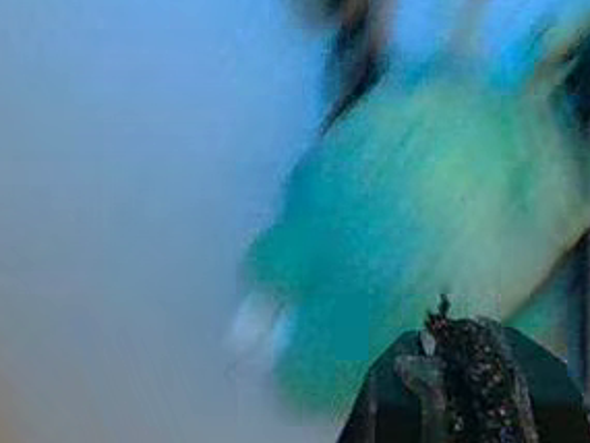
When you look at this picture and think about how far things are from the camera, which would you say is nearer, point <427, 212> or point <48, 42>?
A) point <427, 212>
B) point <48, 42>
=> A
depth of point <454, 437>
A) 0.116 m
B) 0.078 m
C) 0.255 m
D) 0.172 m
=> B
Can you tell how far point <125, 187> is from the camera?
A) 0.480 m
B) 0.169 m
C) 0.810 m
D) 0.285 m
=> D
Tell me how far into the scene point <367, 415> sits, measured from the camera.
A) 0.046 m
B) 0.085 m
=> B
Tell me the distance from the viewpoint to point <408, 102>.
A) 0.217 m
B) 0.099 m
=> A
